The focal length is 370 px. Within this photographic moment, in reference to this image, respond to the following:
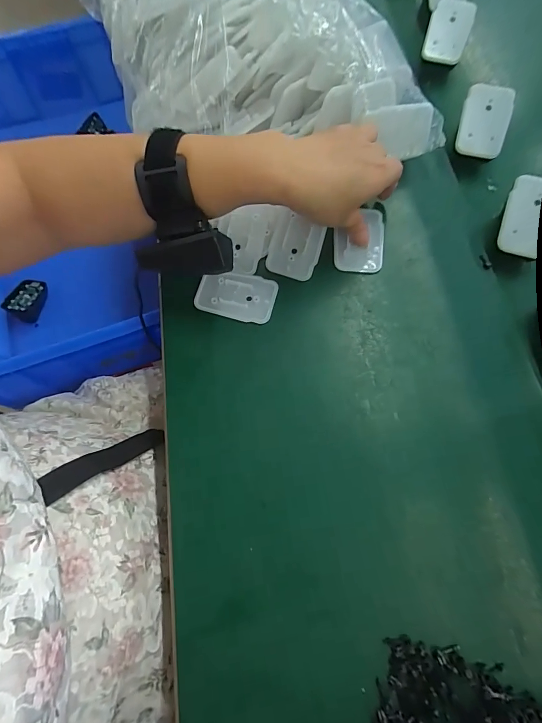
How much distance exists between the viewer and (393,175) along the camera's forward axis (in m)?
0.282

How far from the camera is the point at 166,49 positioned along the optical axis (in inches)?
13.60

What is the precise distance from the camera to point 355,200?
0.273 m

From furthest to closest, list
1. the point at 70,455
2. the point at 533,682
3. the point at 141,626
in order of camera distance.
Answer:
1. the point at 70,455
2. the point at 141,626
3. the point at 533,682

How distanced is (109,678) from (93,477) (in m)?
0.139

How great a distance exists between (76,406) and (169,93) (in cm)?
32.7

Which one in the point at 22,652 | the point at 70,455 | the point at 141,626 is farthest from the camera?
the point at 70,455

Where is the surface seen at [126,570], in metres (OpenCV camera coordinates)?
(-0.111, 0.159, 0.282)

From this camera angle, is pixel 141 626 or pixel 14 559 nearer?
pixel 14 559

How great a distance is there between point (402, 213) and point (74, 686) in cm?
44.7

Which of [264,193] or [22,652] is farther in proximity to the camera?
[264,193]

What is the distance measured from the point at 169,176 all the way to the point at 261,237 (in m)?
0.108

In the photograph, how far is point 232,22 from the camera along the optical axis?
1.025 feet

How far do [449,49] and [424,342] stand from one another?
32.7cm

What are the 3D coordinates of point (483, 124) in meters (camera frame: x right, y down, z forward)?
(0.200, -0.223, 0.347)

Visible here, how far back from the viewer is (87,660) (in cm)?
25.0

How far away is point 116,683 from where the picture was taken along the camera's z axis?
0.867 feet

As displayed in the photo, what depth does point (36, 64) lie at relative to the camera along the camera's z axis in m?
0.654

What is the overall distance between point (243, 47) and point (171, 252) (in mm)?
190

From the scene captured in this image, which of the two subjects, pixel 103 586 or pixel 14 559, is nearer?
pixel 14 559

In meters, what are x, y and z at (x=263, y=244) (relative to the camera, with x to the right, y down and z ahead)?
(-0.006, -0.107, 0.337)

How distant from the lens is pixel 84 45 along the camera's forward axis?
0.636m

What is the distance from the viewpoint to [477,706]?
224 mm
